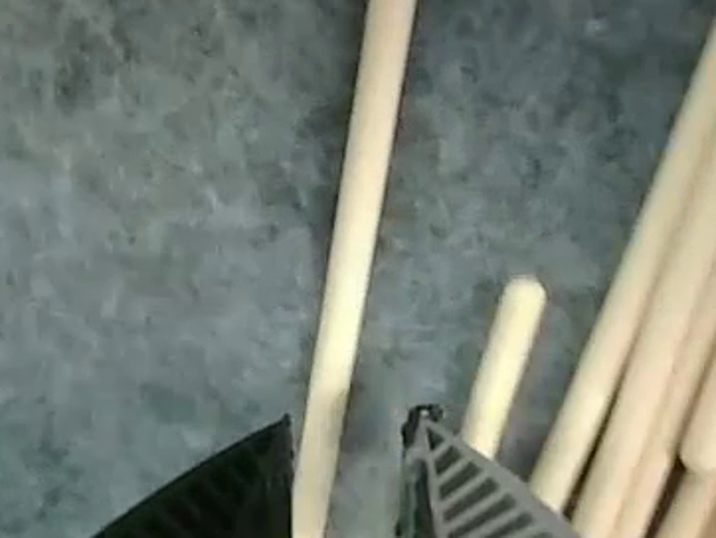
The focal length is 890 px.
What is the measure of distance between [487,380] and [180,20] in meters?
0.07

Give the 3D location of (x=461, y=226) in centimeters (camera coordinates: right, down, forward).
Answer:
(1.4, -0.6, 12.3)

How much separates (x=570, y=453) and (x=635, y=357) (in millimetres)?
17

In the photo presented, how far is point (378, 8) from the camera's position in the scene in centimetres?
11.3

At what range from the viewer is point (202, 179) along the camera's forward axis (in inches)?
4.86

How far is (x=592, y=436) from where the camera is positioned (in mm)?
128

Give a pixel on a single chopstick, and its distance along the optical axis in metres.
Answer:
[357,190], 0.120 metres

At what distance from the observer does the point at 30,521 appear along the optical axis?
0.469 ft

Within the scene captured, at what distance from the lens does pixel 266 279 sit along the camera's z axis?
0.13 meters

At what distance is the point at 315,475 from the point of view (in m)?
0.13

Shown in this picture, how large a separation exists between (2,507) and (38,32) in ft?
0.25

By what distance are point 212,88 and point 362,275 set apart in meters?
0.03

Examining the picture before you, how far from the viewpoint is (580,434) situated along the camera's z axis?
12.7 centimetres

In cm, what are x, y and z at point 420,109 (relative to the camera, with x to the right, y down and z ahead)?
(0.8, -2.1, 11.9)

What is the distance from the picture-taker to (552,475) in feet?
0.42
